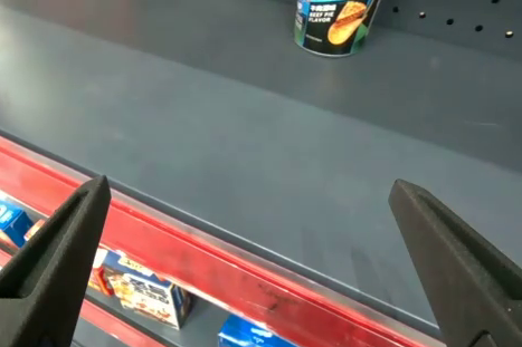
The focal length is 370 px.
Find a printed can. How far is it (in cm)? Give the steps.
Pixel: (333, 21)
Edges: (295, 28), (368, 28)
Size in the image = 368 - 295 = 73 px
Real size ≈ 6.6 cm
Distance = focal length × real size / size in the image = 370 × 6.6 / 73 = 33.5 cm
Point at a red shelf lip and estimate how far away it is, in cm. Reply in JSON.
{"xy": [373, 346], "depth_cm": 20.4}
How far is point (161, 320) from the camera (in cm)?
56.2
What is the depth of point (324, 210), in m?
0.242
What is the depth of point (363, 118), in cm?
29.6
